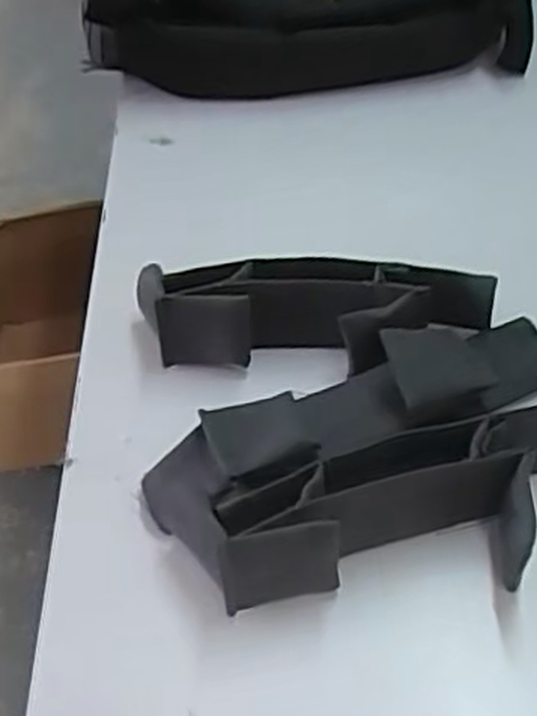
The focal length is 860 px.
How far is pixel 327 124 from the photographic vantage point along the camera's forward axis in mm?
691

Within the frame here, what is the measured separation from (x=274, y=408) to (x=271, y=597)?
0.321 feet

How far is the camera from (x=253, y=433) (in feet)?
1.36

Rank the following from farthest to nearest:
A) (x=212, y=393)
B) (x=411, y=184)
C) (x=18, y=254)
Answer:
1. (x=18, y=254)
2. (x=411, y=184)
3. (x=212, y=393)

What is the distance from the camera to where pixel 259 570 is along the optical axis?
362 mm

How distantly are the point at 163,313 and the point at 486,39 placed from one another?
43.4 cm

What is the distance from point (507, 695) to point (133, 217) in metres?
0.43

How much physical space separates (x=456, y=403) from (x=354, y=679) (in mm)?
145

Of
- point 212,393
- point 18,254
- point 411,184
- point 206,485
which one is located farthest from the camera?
point 18,254

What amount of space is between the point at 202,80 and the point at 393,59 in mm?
159

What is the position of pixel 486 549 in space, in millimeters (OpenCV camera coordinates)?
(100, 88, 390)

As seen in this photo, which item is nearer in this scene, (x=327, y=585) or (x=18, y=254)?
(x=327, y=585)

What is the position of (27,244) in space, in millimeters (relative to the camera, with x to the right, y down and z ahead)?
(-466, -217, 1695)

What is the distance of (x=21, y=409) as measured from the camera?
1391mm

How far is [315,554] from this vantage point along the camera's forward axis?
0.36 meters

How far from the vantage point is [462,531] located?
0.40 metres

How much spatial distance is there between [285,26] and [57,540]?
447 millimetres

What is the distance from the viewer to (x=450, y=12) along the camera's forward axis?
703mm

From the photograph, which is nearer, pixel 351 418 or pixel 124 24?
pixel 351 418

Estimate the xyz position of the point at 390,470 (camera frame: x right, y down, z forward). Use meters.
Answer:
(0.053, 0.049, 0.371)

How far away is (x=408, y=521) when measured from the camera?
39.4cm

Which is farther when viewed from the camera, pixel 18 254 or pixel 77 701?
pixel 18 254

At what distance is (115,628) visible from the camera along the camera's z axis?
0.38 metres
